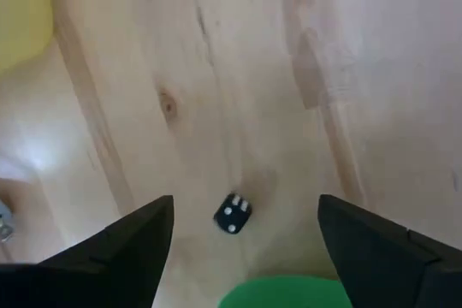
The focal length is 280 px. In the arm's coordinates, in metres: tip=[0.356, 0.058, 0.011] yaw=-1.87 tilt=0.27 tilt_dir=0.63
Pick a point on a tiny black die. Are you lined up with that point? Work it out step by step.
Tiny black die: at (233, 212)
Spot straight below the gripper: (254, 189)
Offset right in the image ≈ -0.008 m
Offset up in the image ≈ -0.009 m
Image right, in the arm's axes = (cos(yaw), sin(yaw)) = (cos(-1.87), sin(-1.87)) = (-0.295, -0.956)
Image up, in the arm's axes = (-sin(yaw), cos(yaw)) = (0.956, -0.295)
Move = offset right × image right + offset up × image up = -0.008 × (-0.295, -0.956) + (-0.009) × (0.956, -0.295) = (-0.006, 0.010) m
Target = tip + move = (0.356, 0.058) + (-0.006, 0.010) = (0.350, 0.068) m
Distance to move = √((-0.006)² + 0.010²) = 0.012 m
Lined up (within 0.02 m)? 0.012 < 0.02, so yes
